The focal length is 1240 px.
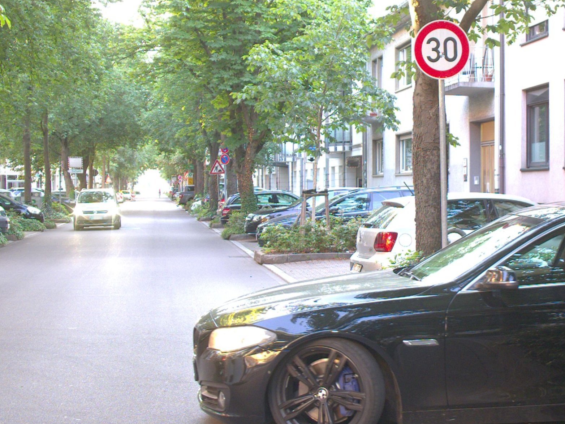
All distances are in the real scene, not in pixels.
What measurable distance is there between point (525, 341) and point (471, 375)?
378 mm

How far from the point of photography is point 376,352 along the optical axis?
7.08m

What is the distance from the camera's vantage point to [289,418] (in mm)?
7257

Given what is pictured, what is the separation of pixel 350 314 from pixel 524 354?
40.8 inches

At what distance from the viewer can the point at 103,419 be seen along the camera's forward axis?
8.23 meters

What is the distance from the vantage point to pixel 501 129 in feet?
116

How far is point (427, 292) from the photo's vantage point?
24.0 ft

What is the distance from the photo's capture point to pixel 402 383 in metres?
7.16

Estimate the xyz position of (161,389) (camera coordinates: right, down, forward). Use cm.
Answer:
(-93, 135, 950)

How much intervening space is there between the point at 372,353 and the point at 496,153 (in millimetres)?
28034

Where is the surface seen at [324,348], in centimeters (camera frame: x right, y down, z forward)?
(24, 79, 717)

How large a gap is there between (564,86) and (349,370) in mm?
21277

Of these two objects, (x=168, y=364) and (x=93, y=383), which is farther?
(x=168, y=364)

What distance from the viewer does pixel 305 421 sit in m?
7.35

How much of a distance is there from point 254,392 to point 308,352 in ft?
1.28

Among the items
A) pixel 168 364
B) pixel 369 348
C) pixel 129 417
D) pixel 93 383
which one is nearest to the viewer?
pixel 369 348

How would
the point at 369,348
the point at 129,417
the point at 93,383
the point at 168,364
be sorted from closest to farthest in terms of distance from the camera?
the point at 369,348
the point at 129,417
the point at 93,383
the point at 168,364

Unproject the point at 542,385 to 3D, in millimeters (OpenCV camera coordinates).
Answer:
(1519, 1006, 7203)

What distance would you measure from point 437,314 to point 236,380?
1.23 meters

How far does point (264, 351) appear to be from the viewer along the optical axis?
23.4 feet

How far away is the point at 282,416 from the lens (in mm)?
7207

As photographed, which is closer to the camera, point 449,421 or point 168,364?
point 449,421
